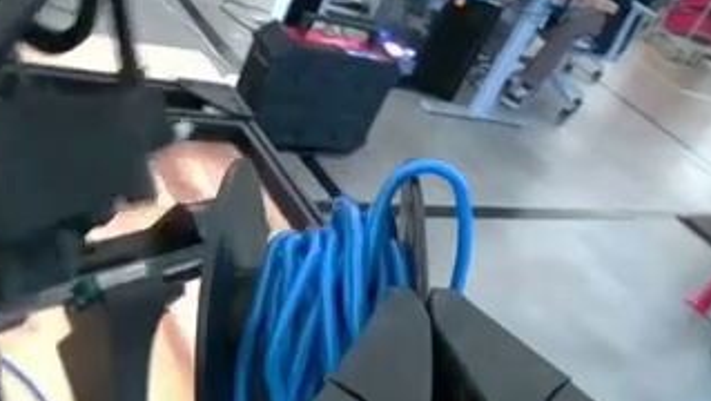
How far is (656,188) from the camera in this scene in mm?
3676

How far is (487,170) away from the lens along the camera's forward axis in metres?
2.961

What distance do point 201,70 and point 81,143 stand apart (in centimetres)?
62.6

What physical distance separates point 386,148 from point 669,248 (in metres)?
1.372

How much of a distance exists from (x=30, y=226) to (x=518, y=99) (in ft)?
12.130

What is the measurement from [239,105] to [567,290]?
1943 millimetres

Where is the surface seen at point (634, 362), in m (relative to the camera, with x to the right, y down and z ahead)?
(0.866, 0.501, 2.231)

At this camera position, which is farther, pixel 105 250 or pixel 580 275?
pixel 580 275

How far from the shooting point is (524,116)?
12.243 feet

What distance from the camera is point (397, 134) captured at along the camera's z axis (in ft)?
9.436

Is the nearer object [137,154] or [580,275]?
[137,154]

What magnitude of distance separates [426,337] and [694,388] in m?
2.493

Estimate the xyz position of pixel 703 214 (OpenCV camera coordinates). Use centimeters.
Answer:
(177.4, 7.3, 365.5)

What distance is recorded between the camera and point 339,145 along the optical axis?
249.2 cm

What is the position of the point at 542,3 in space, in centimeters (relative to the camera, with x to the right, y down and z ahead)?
(82.7, -87.1, 316.5)

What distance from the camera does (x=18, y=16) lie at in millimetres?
181

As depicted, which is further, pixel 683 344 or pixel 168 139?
pixel 683 344

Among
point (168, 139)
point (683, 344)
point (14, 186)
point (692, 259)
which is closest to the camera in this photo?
point (14, 186)

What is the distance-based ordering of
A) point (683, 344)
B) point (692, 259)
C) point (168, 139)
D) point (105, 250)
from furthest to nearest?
point (692, 259), point (683, 344), point (105, 250), point (168, 139)

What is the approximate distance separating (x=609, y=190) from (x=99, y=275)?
3406 millimetres

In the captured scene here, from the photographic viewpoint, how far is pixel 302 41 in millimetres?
2157

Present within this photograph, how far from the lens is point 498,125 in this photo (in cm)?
348.2

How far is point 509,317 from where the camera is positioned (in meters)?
2.140
